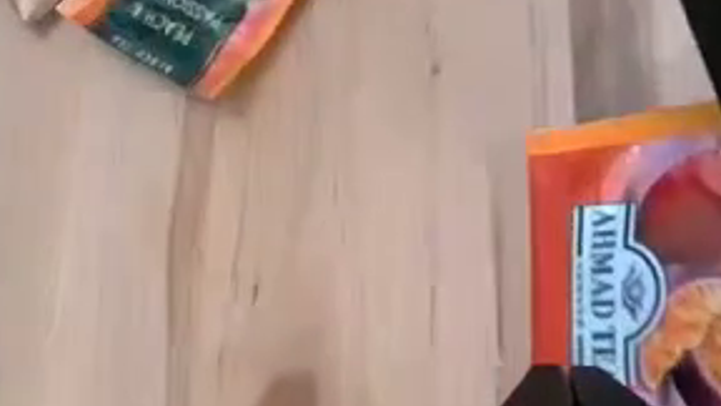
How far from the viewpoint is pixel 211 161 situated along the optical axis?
7.90 inches

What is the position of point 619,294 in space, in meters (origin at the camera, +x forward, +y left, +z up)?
(0.142, -0.047, -0.017)

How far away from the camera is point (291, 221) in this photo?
0.184 metres

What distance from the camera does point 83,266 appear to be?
8.25 inches

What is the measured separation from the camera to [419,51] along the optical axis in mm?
182

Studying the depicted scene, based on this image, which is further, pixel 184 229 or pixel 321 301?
pixel 184 229

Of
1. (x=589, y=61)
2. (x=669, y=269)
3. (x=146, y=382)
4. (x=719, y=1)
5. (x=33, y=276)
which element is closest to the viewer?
(x=719, y=1)

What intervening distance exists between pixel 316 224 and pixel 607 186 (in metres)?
0.064

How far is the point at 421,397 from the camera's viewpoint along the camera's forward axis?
0.511 feet

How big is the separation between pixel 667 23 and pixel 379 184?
0.068 meters

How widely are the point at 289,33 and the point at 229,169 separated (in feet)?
0.116

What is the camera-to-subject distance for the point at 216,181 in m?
0.198

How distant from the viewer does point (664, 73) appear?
153mm

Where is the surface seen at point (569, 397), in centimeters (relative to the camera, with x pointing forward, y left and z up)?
(9.0, -2.4, -2.2)

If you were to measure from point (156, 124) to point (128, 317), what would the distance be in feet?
0.159

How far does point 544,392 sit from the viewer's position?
9.1cm

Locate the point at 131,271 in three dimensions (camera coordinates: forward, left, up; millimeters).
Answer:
(202, 52, -17)

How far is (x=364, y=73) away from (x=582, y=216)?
0.063m

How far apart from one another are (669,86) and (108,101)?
142 millimetres

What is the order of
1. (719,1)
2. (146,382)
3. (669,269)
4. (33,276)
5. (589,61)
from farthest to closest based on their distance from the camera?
(33,276) → (146,382) → (589,61) → (669,269) → (719,1)

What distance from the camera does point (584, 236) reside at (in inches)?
5.88

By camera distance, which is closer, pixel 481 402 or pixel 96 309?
pixel 481 402

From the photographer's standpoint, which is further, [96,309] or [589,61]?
[96,309]
